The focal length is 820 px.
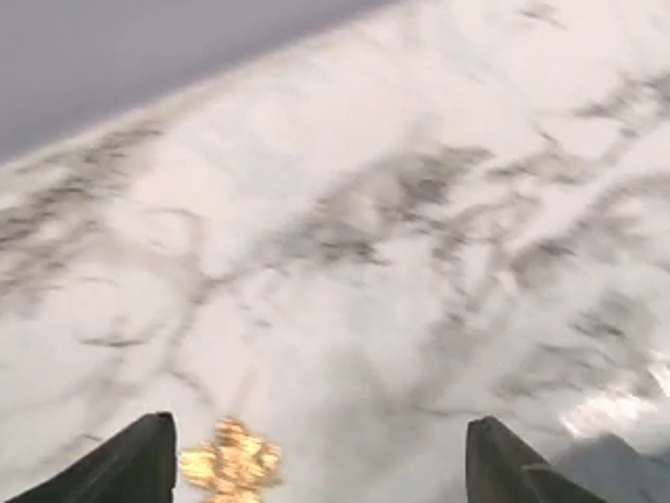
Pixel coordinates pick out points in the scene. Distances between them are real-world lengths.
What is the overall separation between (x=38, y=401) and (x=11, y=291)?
0.048 meters

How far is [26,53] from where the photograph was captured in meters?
0.312

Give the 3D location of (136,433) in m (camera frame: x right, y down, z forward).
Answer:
(-0.032, 0.030, 0.132)

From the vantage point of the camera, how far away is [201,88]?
36.1 cm

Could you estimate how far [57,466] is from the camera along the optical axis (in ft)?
1.059

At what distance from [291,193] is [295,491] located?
0.122 metres

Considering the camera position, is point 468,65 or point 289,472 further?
point 468,65

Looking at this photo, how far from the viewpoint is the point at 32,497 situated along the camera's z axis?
0.332 feet

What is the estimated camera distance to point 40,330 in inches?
13.30

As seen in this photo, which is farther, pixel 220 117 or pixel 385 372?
pixel 220 117

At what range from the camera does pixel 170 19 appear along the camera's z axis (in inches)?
12.89

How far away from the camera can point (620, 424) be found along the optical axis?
0.313 metres

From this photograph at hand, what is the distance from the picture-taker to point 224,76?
1.188ft

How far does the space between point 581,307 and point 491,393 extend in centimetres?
5.0

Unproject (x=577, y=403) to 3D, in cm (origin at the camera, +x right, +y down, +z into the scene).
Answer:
(9.6, 6.0, 31.6)

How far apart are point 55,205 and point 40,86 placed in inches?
1.94

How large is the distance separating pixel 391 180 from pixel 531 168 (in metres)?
0.058

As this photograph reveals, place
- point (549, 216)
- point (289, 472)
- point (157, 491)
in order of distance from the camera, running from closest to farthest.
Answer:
1. point (157, 491)
2. point (289, 472)
3. point (549, 216)

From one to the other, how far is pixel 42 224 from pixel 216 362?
0.314 feet

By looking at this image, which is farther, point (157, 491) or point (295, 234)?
point (295, 234)

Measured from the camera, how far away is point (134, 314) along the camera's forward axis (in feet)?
1.106

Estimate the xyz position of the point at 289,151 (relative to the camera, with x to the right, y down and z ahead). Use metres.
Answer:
(-0.019, -0.041, 0.351)

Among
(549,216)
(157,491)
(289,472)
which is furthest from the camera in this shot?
(549,216)
